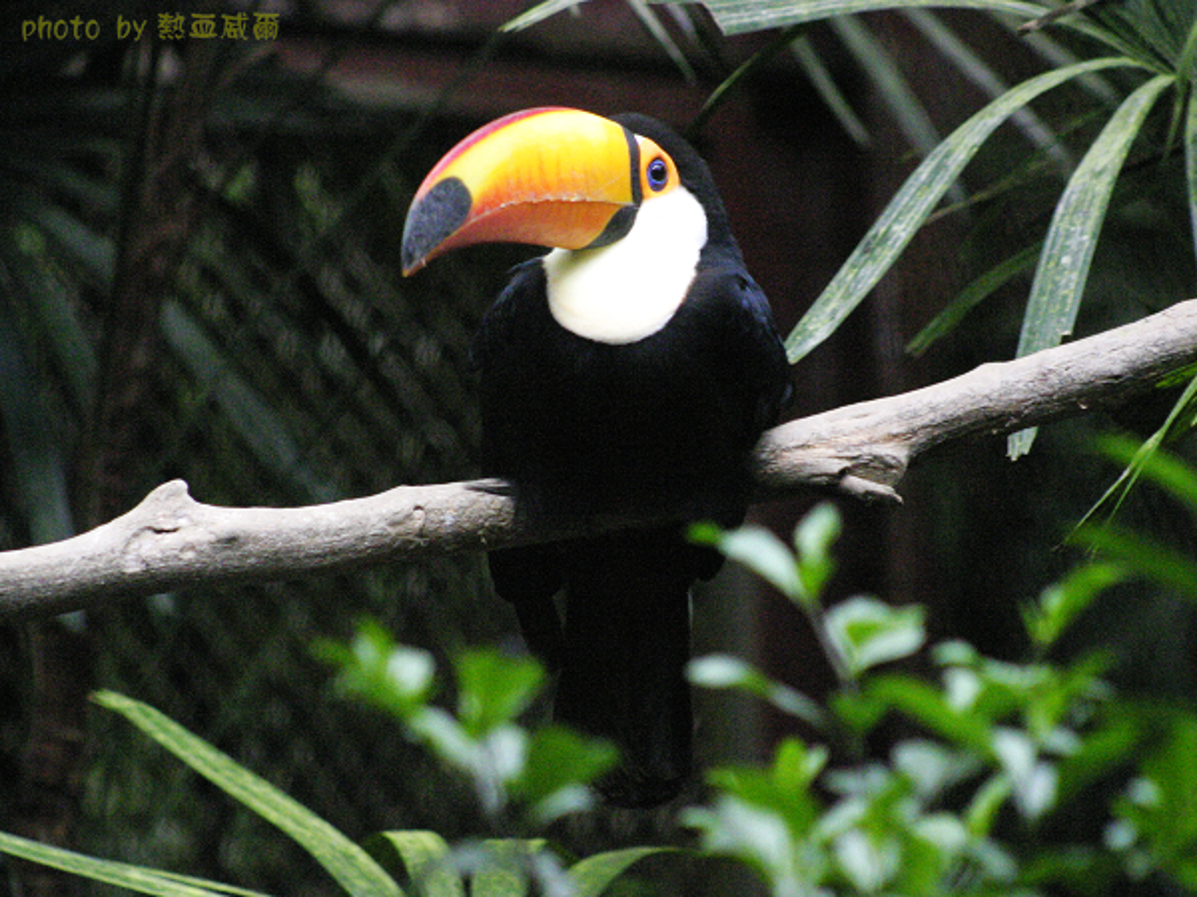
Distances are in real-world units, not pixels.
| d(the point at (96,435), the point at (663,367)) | 17.1 inches. |
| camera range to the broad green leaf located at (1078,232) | 43.2 inches. |
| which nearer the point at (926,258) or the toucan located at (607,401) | The toucan located at (607,401). |
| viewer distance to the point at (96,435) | 52.0 inches. |
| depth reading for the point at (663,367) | 43.5 inches. |
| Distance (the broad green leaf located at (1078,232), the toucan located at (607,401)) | 11.0 inches. |
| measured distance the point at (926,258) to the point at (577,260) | 18.0 inches. |
